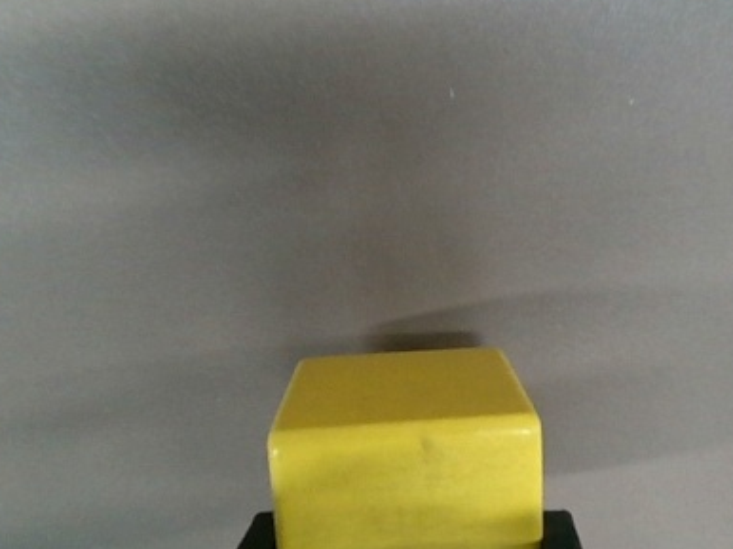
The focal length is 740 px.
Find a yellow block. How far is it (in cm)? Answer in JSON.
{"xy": [405, 454], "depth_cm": 12.9}
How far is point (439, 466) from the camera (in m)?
0.13
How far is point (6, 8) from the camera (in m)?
0.16
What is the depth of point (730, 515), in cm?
21.5
